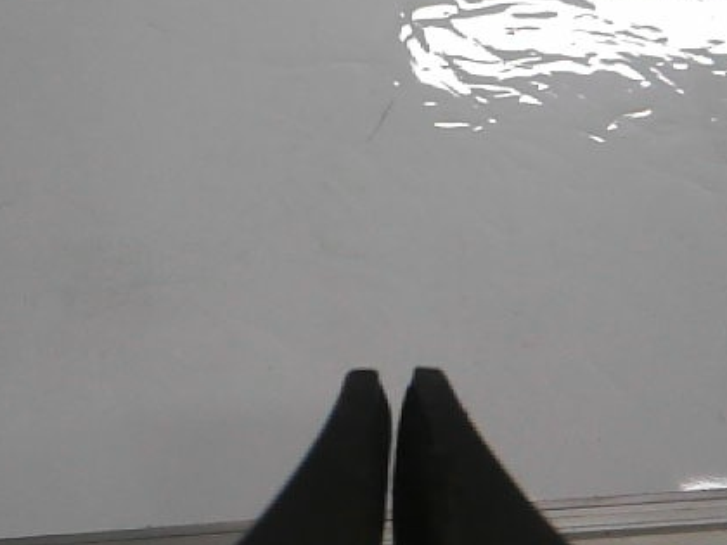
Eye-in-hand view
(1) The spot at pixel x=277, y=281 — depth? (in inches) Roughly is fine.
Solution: From where the picture was taken, the spot at pixel x=277, y=281 is about 11 inches away.
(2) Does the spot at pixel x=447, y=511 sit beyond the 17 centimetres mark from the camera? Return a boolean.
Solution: false
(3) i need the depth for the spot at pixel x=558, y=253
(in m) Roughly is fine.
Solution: Looking through the camera, the spot at pixel x=558, y=253 is about 0.28 metres away.
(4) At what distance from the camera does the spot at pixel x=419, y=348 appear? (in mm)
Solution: The camera is separated from the spot at pixel x=419, y=348 by 275 millimetres.
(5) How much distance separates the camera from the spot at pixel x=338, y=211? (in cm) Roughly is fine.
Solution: The depth of the spot at pixel x=338, y=211 is 28 centimetres.
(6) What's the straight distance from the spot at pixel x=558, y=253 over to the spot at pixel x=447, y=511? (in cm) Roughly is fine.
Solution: The distance from the spot at pixel x=558, y=253 to the spot at pixel x=447, y=511 is 21 centimetres.
